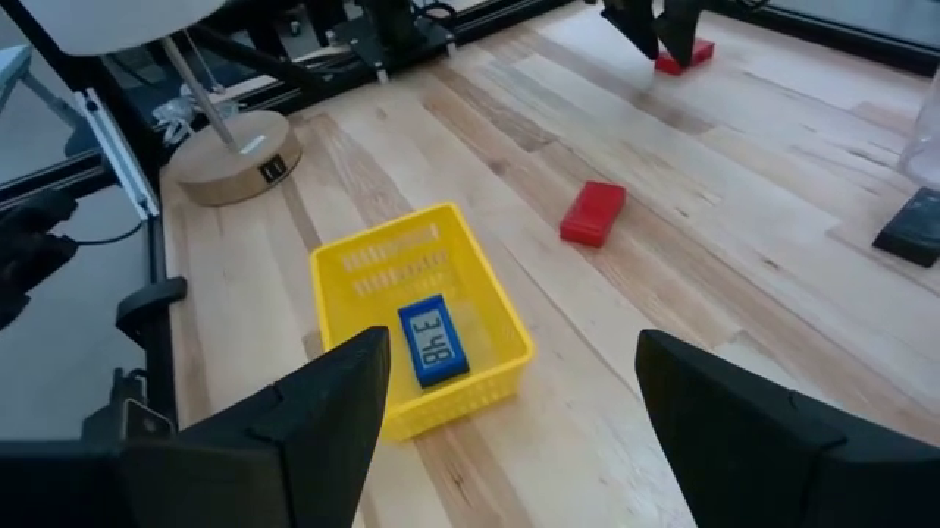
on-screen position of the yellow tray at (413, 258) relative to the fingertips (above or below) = above
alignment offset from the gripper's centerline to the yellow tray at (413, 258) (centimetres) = left: 5.4, then down: 6.8
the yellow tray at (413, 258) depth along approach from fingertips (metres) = 0.253
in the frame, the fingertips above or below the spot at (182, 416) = above
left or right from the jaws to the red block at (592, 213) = right
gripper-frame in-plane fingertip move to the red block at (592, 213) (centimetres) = right: 8.9, then down: 3.9
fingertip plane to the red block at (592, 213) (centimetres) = 28.3
